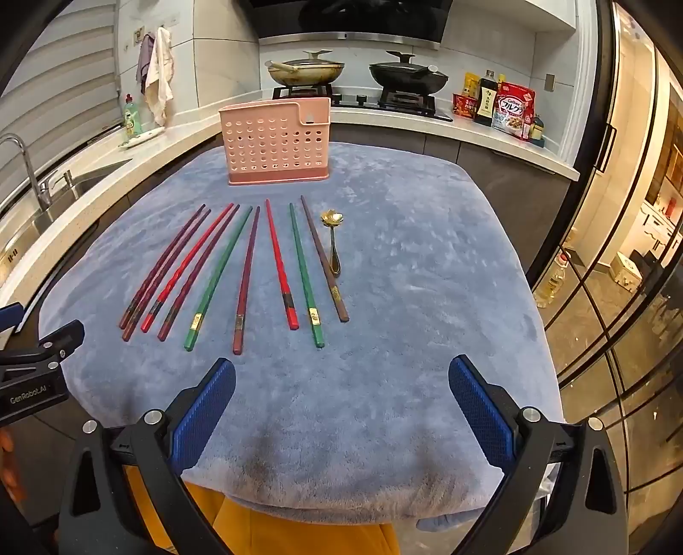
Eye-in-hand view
Could you estimate how far the surface at (398, 87) is from the camera, in cm? around 79.2 cm
I need to know: is the surface at (240, 433) over 10 cm from the camera? yes
I'd like to know which is nearer the camera: the surface at (503, 270) or the surface at (448, 450). the surface at (448, 450)
quick q: the surface at (327, 127) farther from cam than the surface at (318, 322)? yes
How far from the surface at (240, 433) is the surface at (448, 450), in cm? around 15.7 cm
